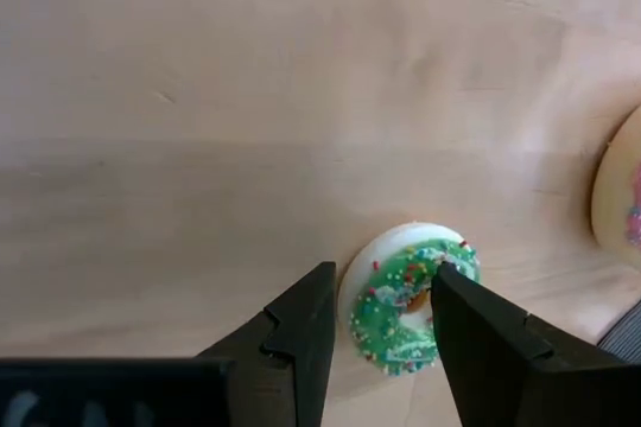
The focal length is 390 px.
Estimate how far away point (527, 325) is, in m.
0.068
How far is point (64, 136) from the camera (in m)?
0.077
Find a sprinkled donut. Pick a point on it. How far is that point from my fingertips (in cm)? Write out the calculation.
Where the fingertips would meet: pixel (391, 284), depth ≈ 11.0 cm
Sprinkled donut: pixel (382, 304), depth ≈ 11.4 cm
Ahead = object depth - fingertip depth = 11.4 - 11.0 = 0.4 cm
Right of the fingertips ≈ -0.2 cm
Down from the fingertips ≈ 0.7 cm
Total distance = sqrt(ahead^2 + right^2 + down^2) = sqrt(0.4^2 + (-0.2)^2 + 0.7^2) = 0.8 cm
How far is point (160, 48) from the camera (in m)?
0.079
